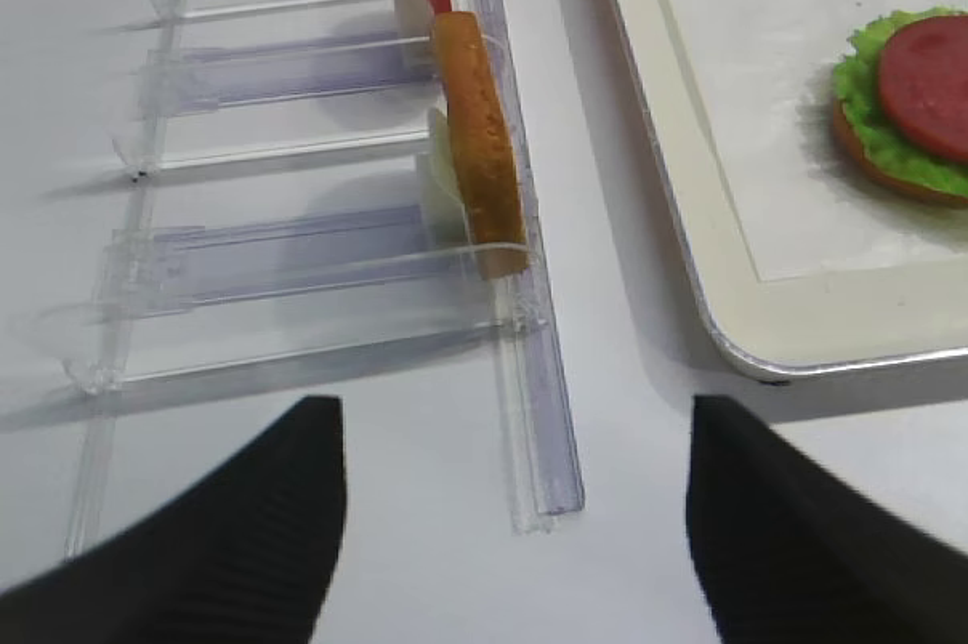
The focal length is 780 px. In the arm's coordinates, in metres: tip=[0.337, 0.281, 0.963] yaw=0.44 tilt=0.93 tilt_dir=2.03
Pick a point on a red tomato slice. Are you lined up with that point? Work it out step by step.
Red tomato slice: at (952, 69)
Going straight down, the gripper lands at: (528, 613)
Error right in the picture ~ 0.185 m
Error up in the picture ~ 0.209 m
Picture right, in the arm's axes = (cos(yaw), sin(yaw)) = (cos(0.44), sin(0.44)) = (0.905, 0.426)
Picture up, in the arm's axes = (-sin(yaw), cos(yaw)) = (-0.426, 0.905)
Move = error right * picture right + error up * picture up = 0.185 * (0.905, 0.426) + 0.209 * (-0.426, 0.905) = (0.078, 0.268) m
Goal = tip + move = (0.337, 0.281) + (0.078, 0.268) = (0.415, 0.549) m
Distance to move = sqrt(0.078**2 + 0.268**2) = 0.279 m
Lined up (within 0.02 m)? 0.279 >= 0.02, so no
